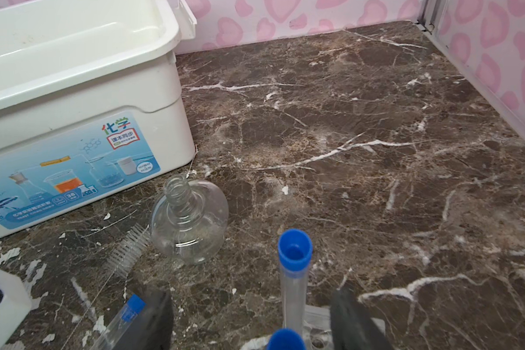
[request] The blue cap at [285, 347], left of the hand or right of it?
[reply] Right
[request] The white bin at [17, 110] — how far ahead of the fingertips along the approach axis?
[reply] About 17.7 centimeters
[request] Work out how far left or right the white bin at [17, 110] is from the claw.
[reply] Left 19.7 centimeters
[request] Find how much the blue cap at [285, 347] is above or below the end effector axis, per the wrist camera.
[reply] Down 2.8 centimeters
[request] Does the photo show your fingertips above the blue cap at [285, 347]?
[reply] Yes
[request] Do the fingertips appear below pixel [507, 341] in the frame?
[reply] No
